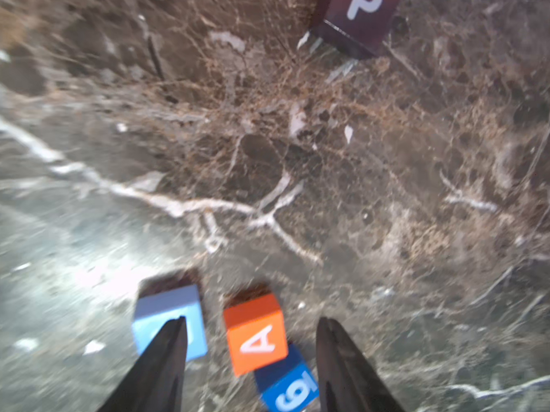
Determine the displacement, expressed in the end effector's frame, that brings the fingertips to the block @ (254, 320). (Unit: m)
right by 0.002 metres, down by 0.036 metres and forward by 0.033 metres
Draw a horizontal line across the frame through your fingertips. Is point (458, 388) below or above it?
below
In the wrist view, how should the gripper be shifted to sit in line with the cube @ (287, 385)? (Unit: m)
right by 0.021 metres and down by 0.080 metres
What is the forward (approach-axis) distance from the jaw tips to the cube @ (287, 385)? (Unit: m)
about 0.029 metres
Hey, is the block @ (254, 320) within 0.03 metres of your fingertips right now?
no
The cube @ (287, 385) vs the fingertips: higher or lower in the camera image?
lower
